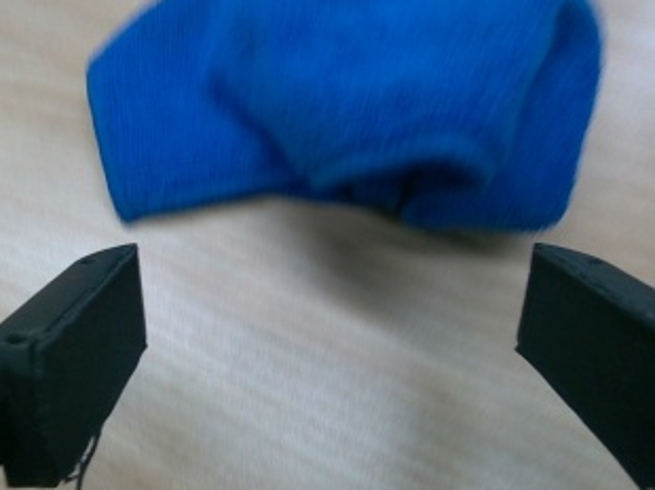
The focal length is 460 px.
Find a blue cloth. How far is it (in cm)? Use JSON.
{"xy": [387, 96], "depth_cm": 13.0}
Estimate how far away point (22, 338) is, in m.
0.064
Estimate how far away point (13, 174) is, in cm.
20.8
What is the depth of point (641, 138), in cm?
20.6
